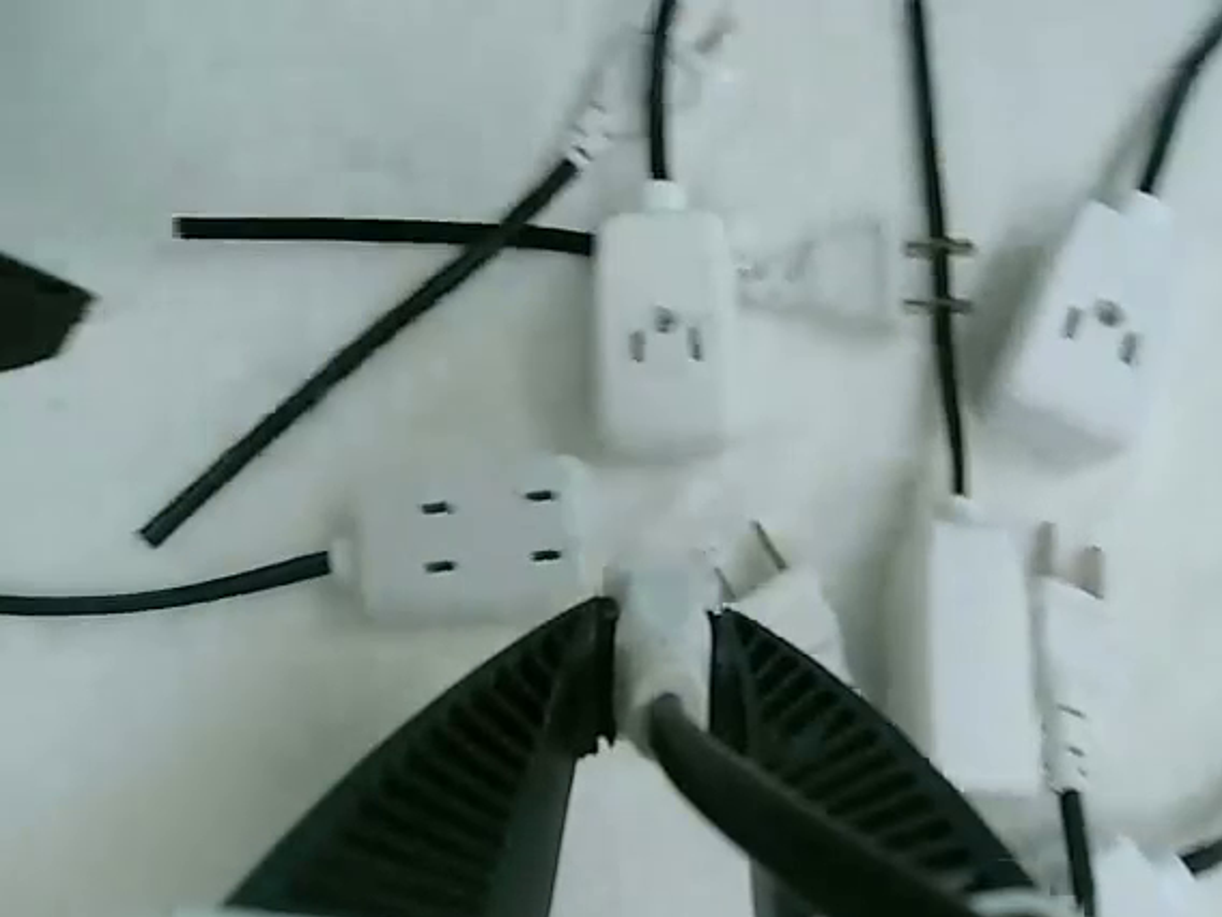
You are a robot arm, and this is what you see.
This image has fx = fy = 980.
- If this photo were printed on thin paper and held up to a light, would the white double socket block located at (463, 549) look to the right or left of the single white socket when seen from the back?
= right
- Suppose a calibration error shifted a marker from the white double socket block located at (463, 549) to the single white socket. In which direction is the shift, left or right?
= right
